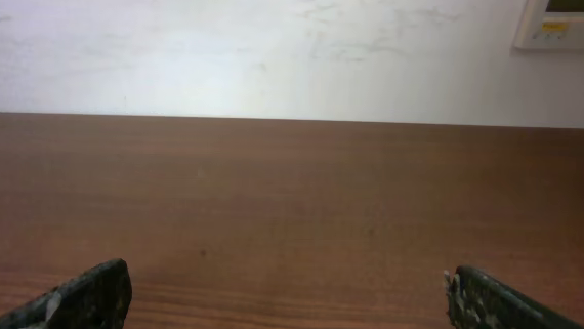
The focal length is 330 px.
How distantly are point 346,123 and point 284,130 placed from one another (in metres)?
0.119

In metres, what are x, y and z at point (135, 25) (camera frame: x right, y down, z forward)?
(-0.266, -0.238, 0.559)

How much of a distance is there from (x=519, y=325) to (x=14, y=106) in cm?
84.3

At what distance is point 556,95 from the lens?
57.4cm

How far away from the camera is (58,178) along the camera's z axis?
44.8 cm

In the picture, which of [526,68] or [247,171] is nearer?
[247,171]

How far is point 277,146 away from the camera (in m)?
0.534

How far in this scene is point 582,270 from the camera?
31.9 cm

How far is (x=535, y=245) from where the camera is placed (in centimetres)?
34.7

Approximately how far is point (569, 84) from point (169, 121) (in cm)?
71.0

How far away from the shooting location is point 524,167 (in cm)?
48.4

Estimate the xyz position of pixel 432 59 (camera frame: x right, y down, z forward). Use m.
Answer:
(0.239, -0.178, 0.557)

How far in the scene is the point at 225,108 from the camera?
62.5 centimetres

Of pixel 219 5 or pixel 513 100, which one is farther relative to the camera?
pixel 513 100

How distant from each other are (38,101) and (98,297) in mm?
734

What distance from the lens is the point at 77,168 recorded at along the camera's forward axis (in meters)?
0.471

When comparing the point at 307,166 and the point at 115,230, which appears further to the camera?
the point at 307,166

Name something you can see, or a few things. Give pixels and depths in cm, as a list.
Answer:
- small pale wall panel (578, 9): 49.3 cm
